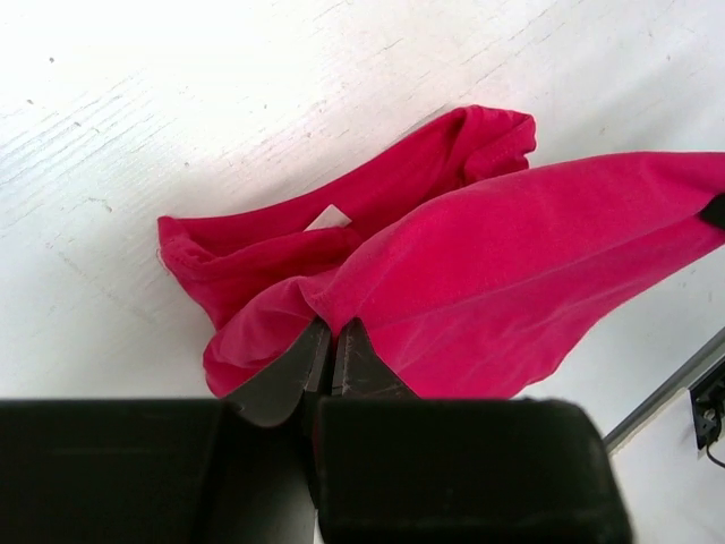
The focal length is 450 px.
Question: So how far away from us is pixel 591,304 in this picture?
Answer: about 8.6 in

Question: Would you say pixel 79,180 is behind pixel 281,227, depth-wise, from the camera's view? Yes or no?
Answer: no

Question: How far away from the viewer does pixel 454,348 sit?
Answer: about 8.1 in

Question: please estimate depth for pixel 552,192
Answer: about 6.7 in

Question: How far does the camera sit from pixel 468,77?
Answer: about 10.7 in

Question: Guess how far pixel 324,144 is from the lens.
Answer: about 9.8 in

